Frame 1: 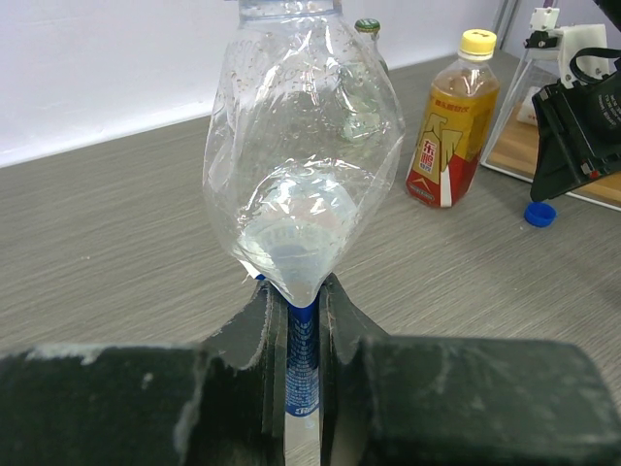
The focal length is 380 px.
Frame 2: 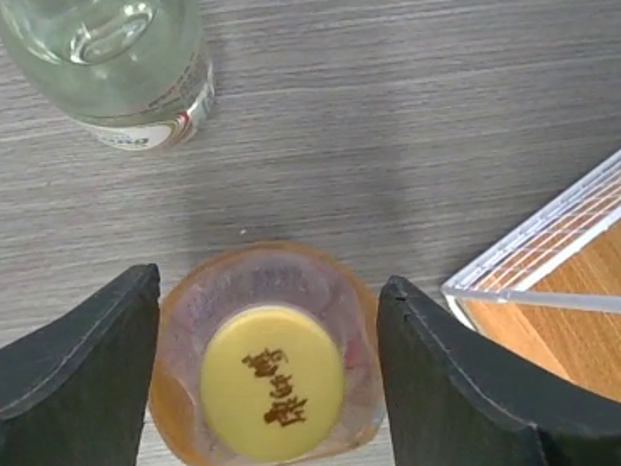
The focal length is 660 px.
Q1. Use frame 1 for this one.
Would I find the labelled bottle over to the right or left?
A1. right

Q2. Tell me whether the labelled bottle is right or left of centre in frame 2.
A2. left

